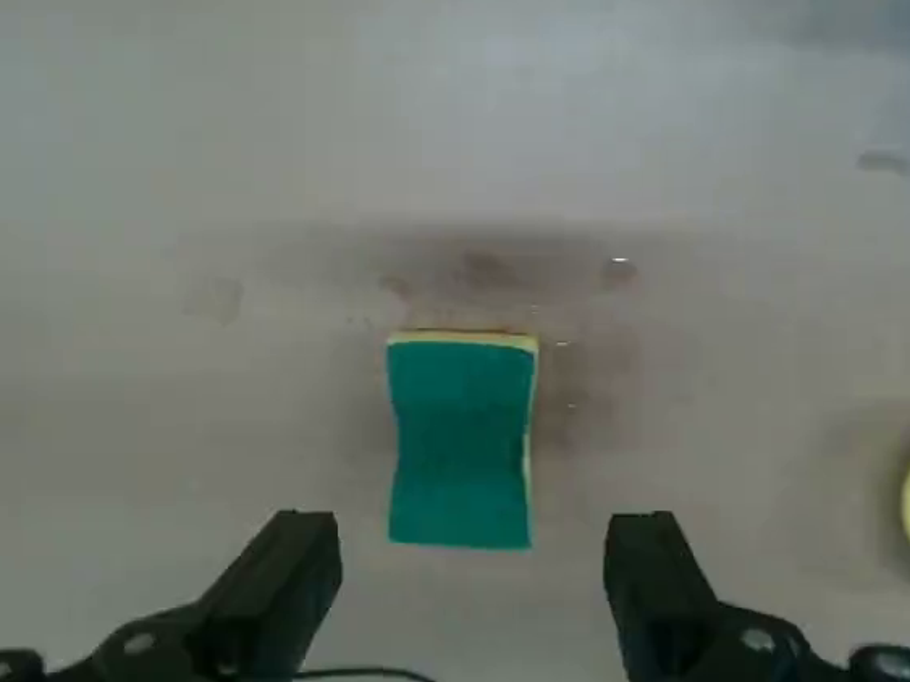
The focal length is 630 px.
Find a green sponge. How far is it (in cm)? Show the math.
Pixel: (459, 383)
Edge pixels: (454, 545), (463, 334)
Span in the image = √((463 - 454)² + (545 - 334)²) = 211 px
Actual span ≈ 10.1 cm
Distance from the camera = focal length × actual span / span in the image = 630 × 10.1 / 211 = 30.2 cm
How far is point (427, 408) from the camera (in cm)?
28.7
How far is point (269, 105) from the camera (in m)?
0.281
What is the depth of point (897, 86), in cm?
27.3
